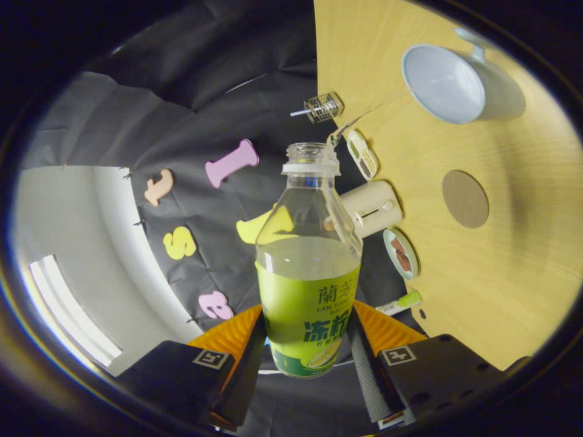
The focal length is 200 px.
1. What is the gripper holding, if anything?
It is holding a clear plastic bottle with a green label.
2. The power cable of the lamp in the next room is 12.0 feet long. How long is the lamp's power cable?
The lamp's power cable is 12.0 feet long.
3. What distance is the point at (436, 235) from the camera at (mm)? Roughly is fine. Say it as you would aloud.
Four hundred fourteen millimetres
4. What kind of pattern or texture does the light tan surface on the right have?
It has a fine wood-grain pattern.
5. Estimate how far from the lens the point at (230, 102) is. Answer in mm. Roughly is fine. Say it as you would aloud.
Eight hundred sixteen millimetres
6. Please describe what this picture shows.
A wide-angle view shows a gripper holding an open drink bottle in front of a wooden surface with a pale blue mug and small items, with colorful letter shapes on black cloth to the left.
